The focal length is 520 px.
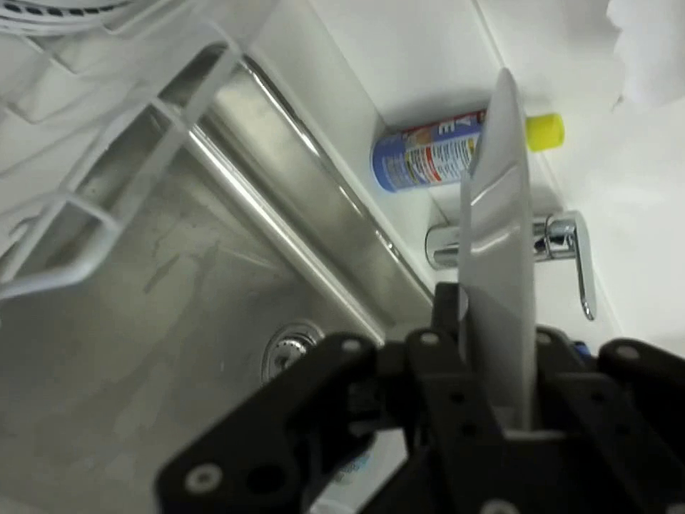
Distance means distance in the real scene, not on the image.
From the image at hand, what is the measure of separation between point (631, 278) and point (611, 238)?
83mm

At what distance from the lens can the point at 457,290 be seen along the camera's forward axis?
0.15 meters

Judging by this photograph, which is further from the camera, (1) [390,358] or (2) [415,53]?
(2) [415,53]

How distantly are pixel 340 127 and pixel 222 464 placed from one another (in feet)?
1.53

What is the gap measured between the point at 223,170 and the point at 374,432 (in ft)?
1.29

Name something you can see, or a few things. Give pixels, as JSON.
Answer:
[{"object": "plate", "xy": [496, 250]}]

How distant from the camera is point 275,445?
0.09 m

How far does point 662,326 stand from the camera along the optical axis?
2.415ft

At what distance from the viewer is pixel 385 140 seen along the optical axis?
1.825ft

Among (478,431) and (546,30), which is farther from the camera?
(546,30)

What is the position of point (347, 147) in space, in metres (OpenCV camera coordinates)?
(0.005, -0.111, 0.531)

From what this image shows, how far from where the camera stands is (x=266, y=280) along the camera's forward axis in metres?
0.58

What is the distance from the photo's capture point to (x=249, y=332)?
1.859 feet

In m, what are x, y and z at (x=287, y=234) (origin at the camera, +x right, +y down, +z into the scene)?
(-0.059, -0.024, 0.566)

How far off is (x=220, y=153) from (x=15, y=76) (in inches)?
6.86

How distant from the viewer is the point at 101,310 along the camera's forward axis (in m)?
0.45

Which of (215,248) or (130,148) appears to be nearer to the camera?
(130,148)

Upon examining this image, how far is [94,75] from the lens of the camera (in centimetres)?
34.4
